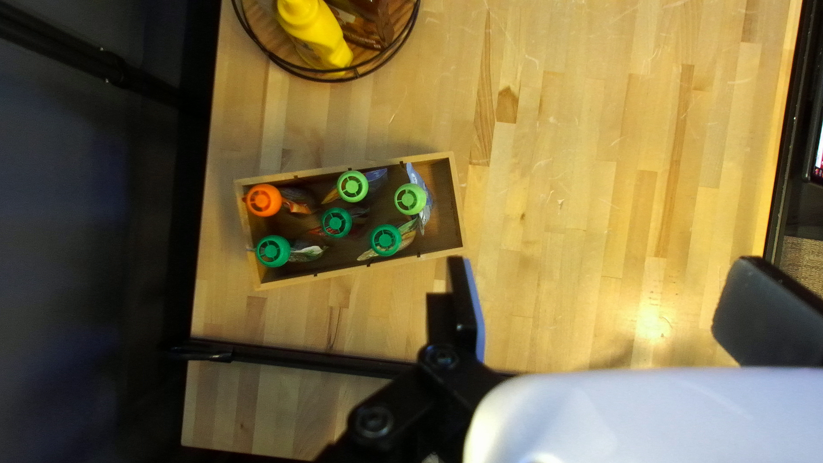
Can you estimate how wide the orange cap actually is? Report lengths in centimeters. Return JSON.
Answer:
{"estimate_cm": 3.5}
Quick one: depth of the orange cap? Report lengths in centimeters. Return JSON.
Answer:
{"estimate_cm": 44.6}
